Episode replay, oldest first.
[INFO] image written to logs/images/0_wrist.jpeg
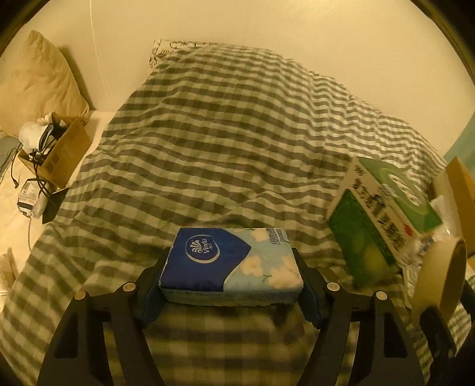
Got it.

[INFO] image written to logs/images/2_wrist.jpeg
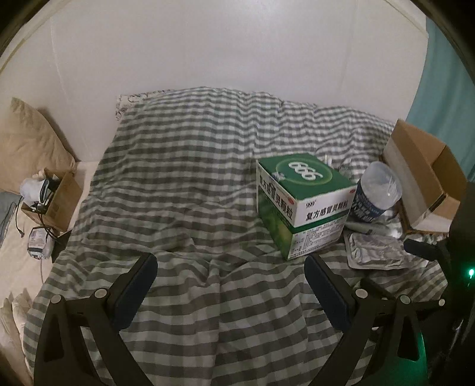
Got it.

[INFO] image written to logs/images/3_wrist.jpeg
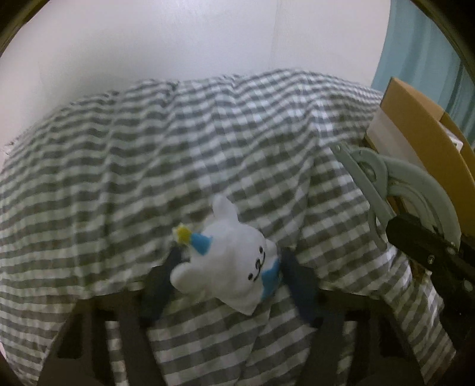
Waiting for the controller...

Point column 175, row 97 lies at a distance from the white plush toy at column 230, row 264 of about 180 millimetres.
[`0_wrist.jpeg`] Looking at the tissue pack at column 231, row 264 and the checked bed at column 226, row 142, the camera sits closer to the tissue pack.
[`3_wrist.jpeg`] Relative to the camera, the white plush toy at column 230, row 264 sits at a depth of 75 millimetres.
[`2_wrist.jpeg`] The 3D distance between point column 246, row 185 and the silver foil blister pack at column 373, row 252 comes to 191 millimetres.
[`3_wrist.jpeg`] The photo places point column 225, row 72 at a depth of 232 millimetres.
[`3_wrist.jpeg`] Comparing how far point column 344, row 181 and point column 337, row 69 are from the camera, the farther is point column 337, row 69.
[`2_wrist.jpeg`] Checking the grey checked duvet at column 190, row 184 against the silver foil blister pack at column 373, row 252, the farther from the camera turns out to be the grey checked duvet.
